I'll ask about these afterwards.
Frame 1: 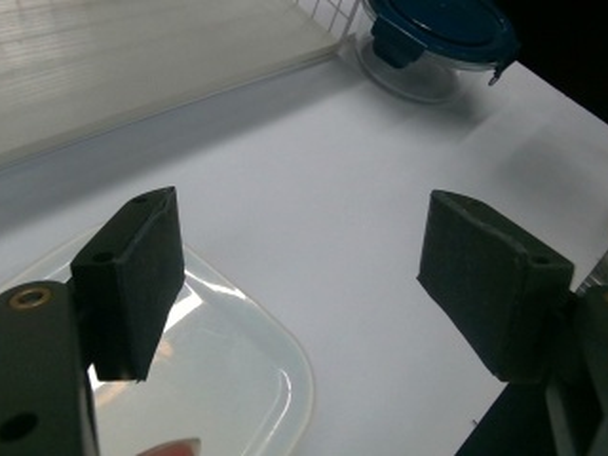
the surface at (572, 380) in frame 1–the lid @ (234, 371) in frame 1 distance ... 17.6 cm
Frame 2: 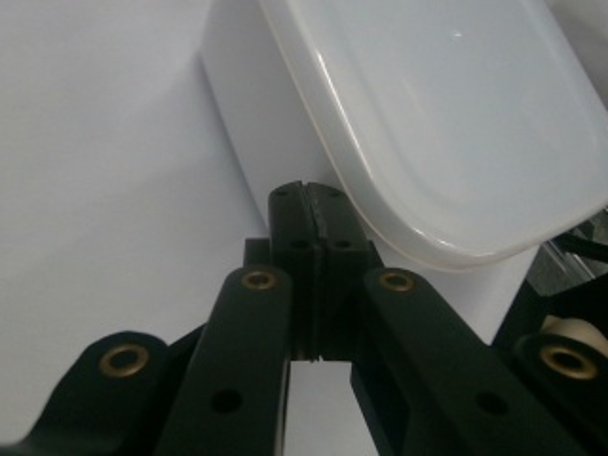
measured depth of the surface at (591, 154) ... 12.1 cm
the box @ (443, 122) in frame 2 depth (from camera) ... 10.4 cm
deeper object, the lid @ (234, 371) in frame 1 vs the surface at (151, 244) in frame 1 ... the lid @ (234, 371) in frame 1
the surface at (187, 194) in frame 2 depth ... 13.7 cm
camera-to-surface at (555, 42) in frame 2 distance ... 14.0 cm
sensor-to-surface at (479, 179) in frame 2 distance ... 10.3 cm
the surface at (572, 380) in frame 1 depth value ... 7.4 cm
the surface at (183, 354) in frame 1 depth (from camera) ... 21.7 cm
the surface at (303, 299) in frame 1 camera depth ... 25.8 cm
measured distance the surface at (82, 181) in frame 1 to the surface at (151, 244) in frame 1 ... 20.5 cm
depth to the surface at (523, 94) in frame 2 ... 12.3 cm
